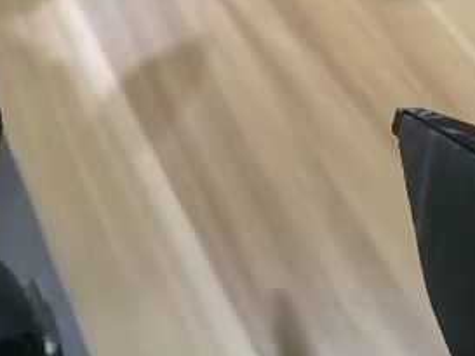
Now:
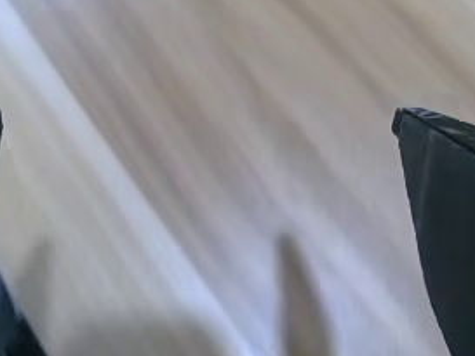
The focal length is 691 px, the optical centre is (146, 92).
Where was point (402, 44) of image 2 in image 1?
out of view
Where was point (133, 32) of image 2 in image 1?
[223, 128]
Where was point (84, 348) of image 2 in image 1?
out of view
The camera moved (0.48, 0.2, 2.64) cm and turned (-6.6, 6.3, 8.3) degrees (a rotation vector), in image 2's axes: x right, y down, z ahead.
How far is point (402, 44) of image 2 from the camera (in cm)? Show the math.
Same point in image 1: out of view, so can't triangulate
Depth by eye ≈ 24.6 cm
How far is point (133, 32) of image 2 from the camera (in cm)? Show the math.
Same point in image 1: (223, 128)
Lens distortion: small
Corrected for the turn = (223, 128) rotated by (6.6, -6.3, -8.3) degrees = (146, 43)
Shift in x = 146 − 133 = 13 px
Pixels from centre = 146 − 146 = 0 px
Depth = (focal length × move right − pixels from centre × move ahead) / shift = (691 × 0.48 − 0 × 2.64) / 13 = (331.68 − 0) / 13 = 331.68 / 13 = 25.5 cm
